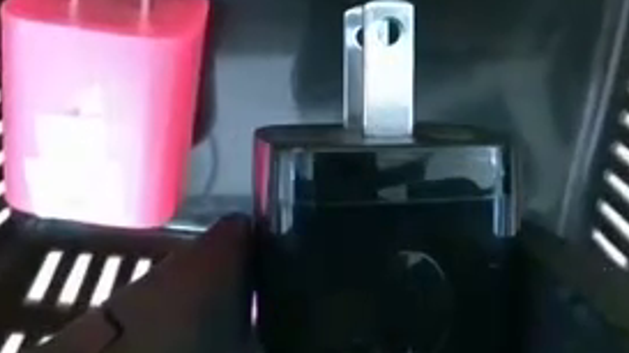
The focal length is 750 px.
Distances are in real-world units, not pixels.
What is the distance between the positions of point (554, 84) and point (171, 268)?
0.340 ft

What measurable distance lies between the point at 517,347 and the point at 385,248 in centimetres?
2.4

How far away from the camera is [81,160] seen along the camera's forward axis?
0.133 m

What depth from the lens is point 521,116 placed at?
0.163m

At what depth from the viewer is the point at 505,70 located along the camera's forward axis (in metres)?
0.158

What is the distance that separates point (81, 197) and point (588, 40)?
0.351ft

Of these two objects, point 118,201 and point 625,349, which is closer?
point 625,349

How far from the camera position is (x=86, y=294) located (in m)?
0.162

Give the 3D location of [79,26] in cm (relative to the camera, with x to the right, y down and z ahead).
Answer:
(-4.0, -2.5, 12.4)

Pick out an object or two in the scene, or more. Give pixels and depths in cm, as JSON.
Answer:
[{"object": "red charger", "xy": [100, 98], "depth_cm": 12.8}, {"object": "black charger", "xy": [381, 287], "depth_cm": 8.9}]

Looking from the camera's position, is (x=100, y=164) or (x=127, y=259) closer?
(x=100, y=164)

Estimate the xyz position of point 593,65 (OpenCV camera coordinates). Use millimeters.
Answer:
(59, -24, 158)

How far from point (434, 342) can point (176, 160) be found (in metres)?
0.067

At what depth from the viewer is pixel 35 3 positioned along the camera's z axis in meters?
0.127

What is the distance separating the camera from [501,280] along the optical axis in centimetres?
9.2

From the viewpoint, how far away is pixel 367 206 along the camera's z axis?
0.088 m

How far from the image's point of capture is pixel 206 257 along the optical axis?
9.0cm

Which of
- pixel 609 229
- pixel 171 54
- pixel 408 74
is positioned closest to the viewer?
pixel 408 74
